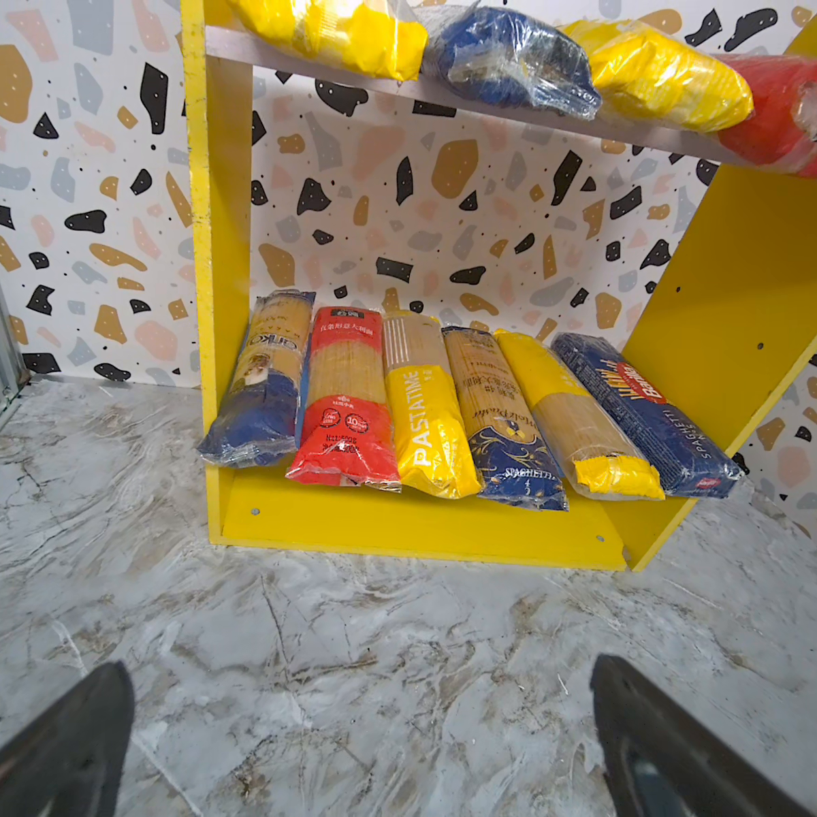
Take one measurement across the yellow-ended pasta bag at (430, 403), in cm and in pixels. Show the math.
Actual size: about 6.3 cm
Opposite edges: (391, 414), (456, 397)
Size in pixels = sqrt((456 - 391)^2 + (414 - 397)^2) = 67 px
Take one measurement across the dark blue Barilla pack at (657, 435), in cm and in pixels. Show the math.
Actual size: about 26.6 cm
Opposite edges: (556, 337), (721, 498)
Size in pixels = sqrt((721 - 556)^2 + (498 - 337)^2) = 231 px
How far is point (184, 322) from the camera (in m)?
0.649
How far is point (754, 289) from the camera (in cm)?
43.5
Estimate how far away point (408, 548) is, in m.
0.517
